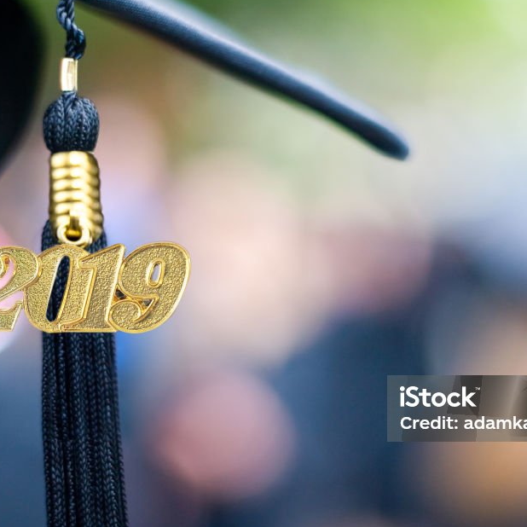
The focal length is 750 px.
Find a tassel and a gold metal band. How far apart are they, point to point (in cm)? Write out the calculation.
Tassel: at (81, 437), depth: about 11.3 cm
Gold metal band: at (75, 198), depth: about 10.9 cm
Difference in the image plane: about 3.6 cm
Depth difference = 11.3 - 10.9 = 0.4 cm
Distance = sqrt(difference in the image plane^2 + depth difference^2) = sqrt(3.6^2 + 0.4^2) = 3.6 cm
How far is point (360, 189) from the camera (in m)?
0.153
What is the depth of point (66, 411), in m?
0.114
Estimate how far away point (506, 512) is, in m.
0.149
